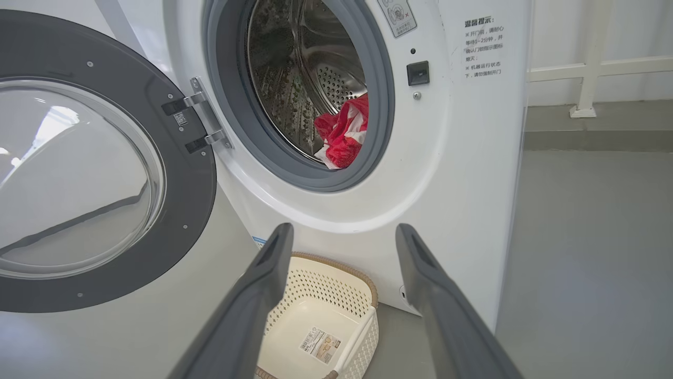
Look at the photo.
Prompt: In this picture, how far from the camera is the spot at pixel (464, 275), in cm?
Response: 35.5 cm.

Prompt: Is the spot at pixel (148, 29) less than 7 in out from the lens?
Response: no

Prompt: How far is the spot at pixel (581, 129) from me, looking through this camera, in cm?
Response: Roughly 75.4 cm from the viewpoint.

